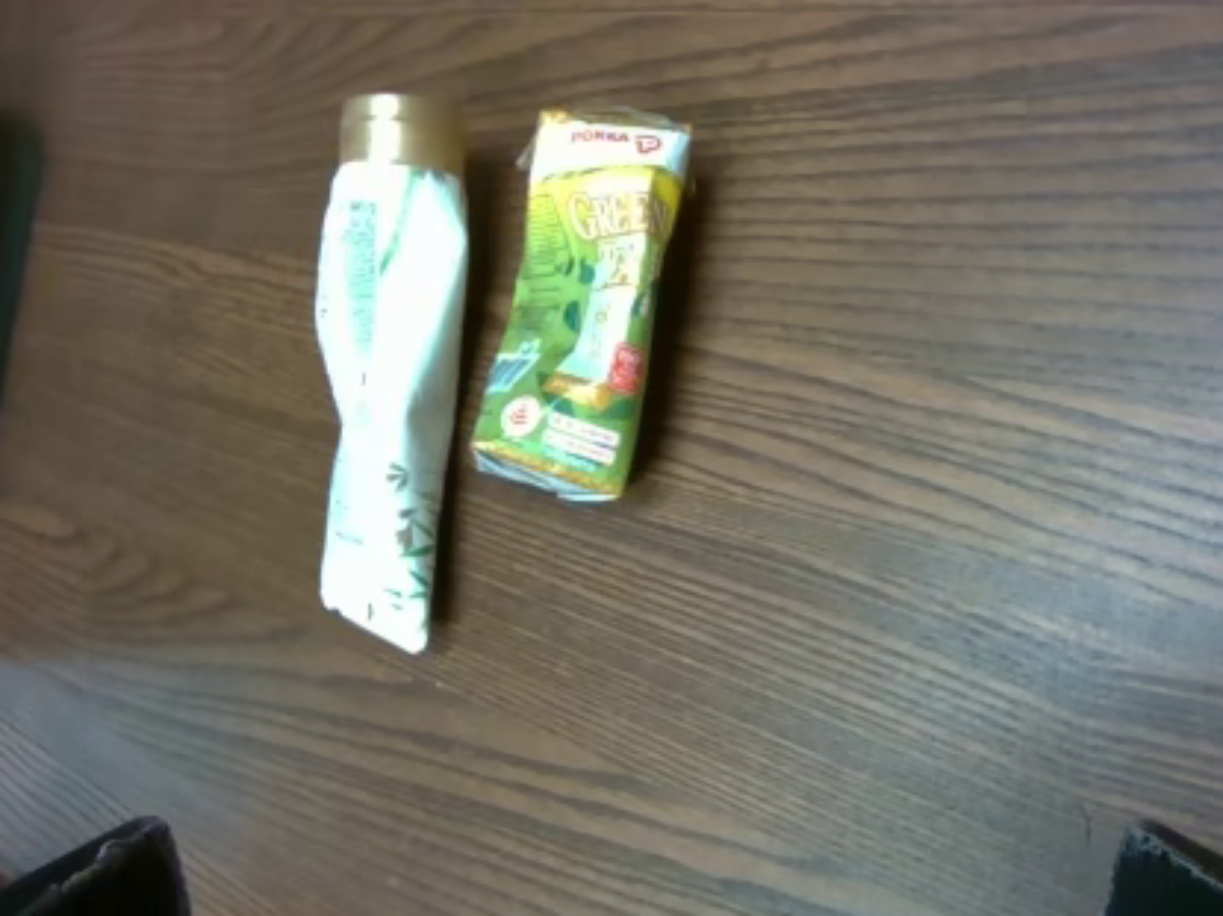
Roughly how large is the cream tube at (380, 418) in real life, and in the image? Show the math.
Physical span ~ 20.6 cm
Opposite edges: (365, 625), (405, 99)
Span in pixels = sqrt((405 - 365)**2 + (625 - 99)**2) = 528 px
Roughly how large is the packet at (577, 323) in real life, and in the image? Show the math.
Physical span ~ 13.3 cm
Opposite edges: (544, 488), (621, 110)
Span in pixels = sqrt((621 - 544)**2 + (488 - 110)**2) = 386 px
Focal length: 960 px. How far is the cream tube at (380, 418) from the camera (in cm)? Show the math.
Depth = focal length * physical span / span in pixels = 960 * 20.6 / 528 = 37.5 cm
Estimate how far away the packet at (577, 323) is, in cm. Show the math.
Depth = focal length * physical span / span in pixels = 960 * 13.3 / 386 = 33.1 cm
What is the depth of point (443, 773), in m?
0.387
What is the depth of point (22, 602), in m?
0.539
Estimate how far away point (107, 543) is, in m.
0.507
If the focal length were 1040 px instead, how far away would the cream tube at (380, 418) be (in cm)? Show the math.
Depth = focal length * physical span / span in pixels = 1040 * 20.6 / 528 = 40.6 cm
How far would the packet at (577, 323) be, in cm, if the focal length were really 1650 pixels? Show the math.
Depth = focal length * physical span / span in pixels = 1650 * 13.3 / 386 = 56.9 cm
